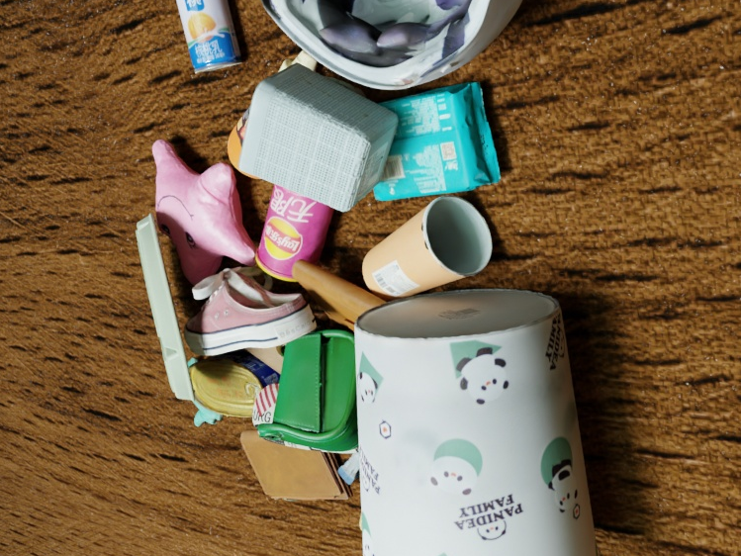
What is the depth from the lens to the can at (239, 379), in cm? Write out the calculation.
Edge pixels: (190, 378), (279, 378)
Actual size across the line of sight ~ 11.3 cm
Size in pixels = 279 - 190 = 89 px
Focal length ~ 910 px
Depth = focal length * actual size / size in pixels = 910 * 11.3 / 89 = 115.5 cm
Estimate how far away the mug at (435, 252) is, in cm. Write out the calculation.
Edge pixels: (372, 291), (476, 208)
Actual size across the line of sight ~ 12.8 cm
Size in pixels = sqrt((476 - 372)**2 + (291 - 208)**2) = 133 px
Depth = focal length * actual size / size in pixels = 910 * 12.8 / 133 = 87.6 cm
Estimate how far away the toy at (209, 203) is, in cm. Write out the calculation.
Edge pixels: (157, 140), (196, 283)
Actual size across the line of sight ~ 17.6 cm
Size in pixels = sqrt((196 - 157)**2 + (283 - 140)**2) = 148 px
Depth = focal length * actual size / size in pixels = 910 * 17.6 / 148 = 108.2 cm
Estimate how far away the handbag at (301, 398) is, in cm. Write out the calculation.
Edge pixels: (325, 330), (325, 451)
Actual size across the line of sight ~ 13.2 cm
Size in pixels = 451 - 330 = 121 px
Depth = focal length * actual size / size in pixels = 910 * 13.2 / 121 = 99.3 cm
